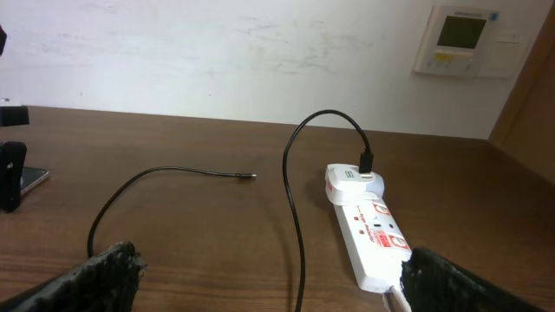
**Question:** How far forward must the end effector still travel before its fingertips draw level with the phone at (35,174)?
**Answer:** 0.268 m

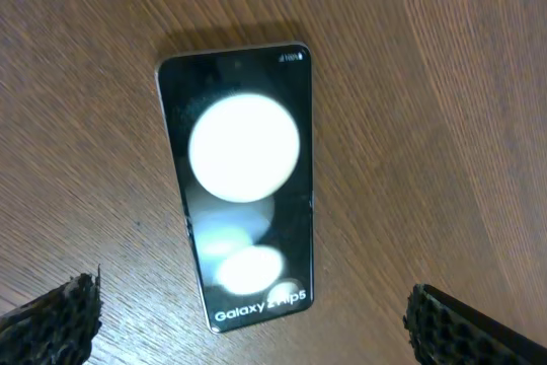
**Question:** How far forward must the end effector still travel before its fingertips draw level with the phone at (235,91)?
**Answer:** 0.084 m

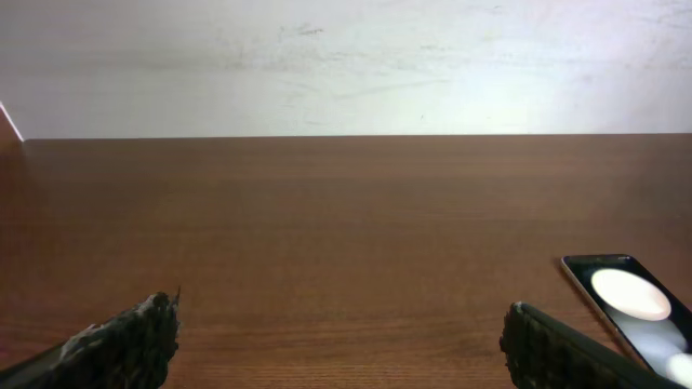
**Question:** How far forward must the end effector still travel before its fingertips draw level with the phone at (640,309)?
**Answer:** 0.149 m

